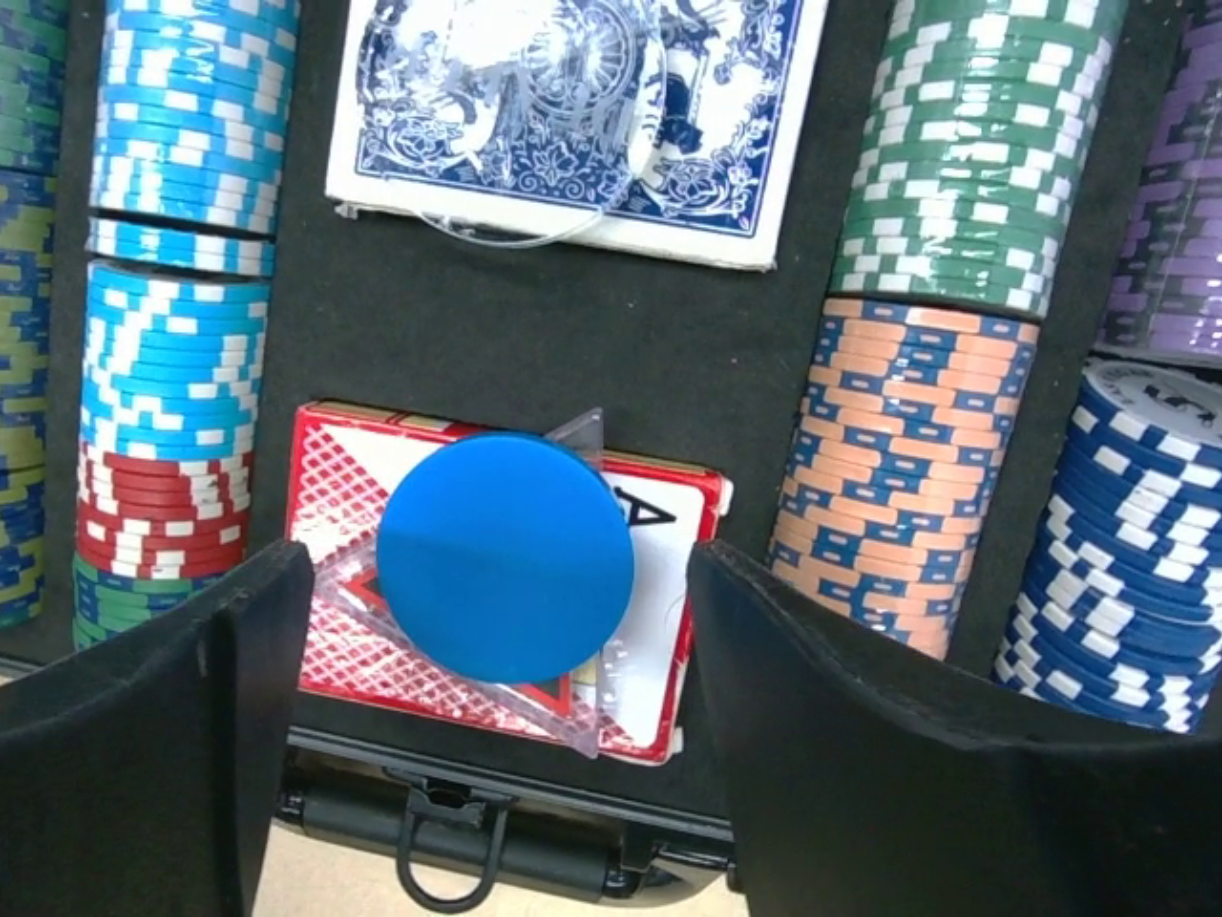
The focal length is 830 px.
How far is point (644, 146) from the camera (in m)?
0.155
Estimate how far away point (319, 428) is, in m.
0.175
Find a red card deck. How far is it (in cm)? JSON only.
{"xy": [342, 497], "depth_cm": 17.7}
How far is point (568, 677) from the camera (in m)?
0.169
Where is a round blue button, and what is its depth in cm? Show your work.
Pixel: (505, 554)
Edge pixels: (375, 558), (634, 558)
Apparent size = 634 - 375 = 259 px
Actual size: about 5.0 cm
Depth = focal length * actual size / apparent size = 830 * 5.0 / 259 = 16.0 cm
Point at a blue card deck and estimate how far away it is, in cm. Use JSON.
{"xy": [571, 115], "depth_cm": 15.6}
